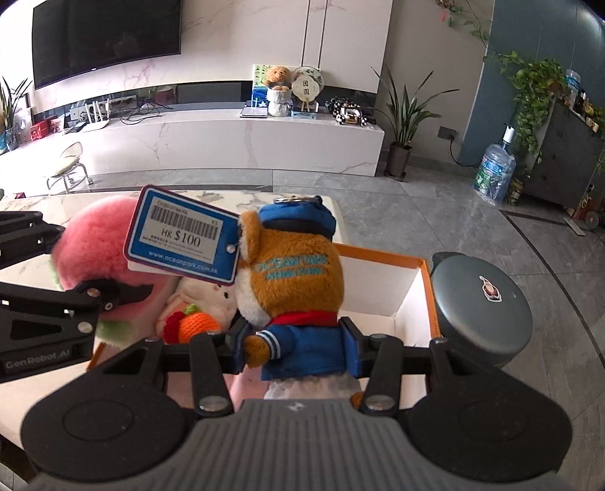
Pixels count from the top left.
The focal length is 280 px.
Input: For this image, determine the depth of the point at 532,175.
A) 1.6m
B) 2.7m
Output: A
Input: Give an estimate of the distance between the point at 475,53 and the point at 532,175.
A) 1.0m
B) 0.4m
C) 0.6m
D) 0.2m
Output: A
Input: Estimate the camera's range to the point at 399,76.
A) 3.0m
B) 0.7m
C) 0.3m
D) 1.5m
Output: D
Input: Can you tell how far the point at 475,53 is from the camera?
A) 0.5m
B) 1.3m
C) 0.6m
D) 0.9m
Output: B
Input: Depth to the point at 275,78, please.
A) 1.3m
B) 1.9m
Output: A
